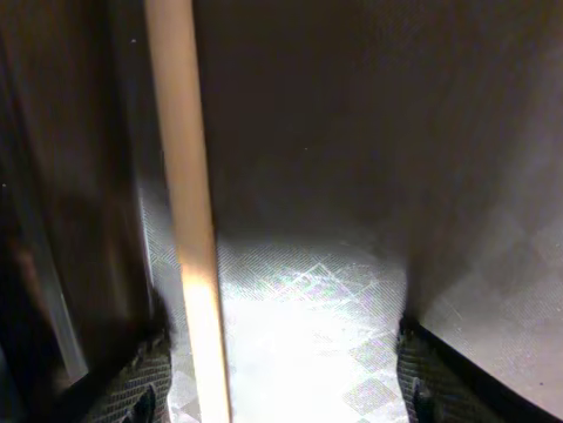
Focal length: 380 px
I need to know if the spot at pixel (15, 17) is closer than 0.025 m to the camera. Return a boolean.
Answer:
False
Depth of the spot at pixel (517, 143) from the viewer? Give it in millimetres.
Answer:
~71 mm.
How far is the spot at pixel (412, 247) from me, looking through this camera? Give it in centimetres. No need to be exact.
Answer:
~8 cm.
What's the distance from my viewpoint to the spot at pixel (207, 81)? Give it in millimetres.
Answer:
~67 mm.
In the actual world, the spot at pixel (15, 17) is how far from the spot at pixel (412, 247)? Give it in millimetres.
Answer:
~85 mm.
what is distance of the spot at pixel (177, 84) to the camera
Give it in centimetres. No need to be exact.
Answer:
~7 cm.
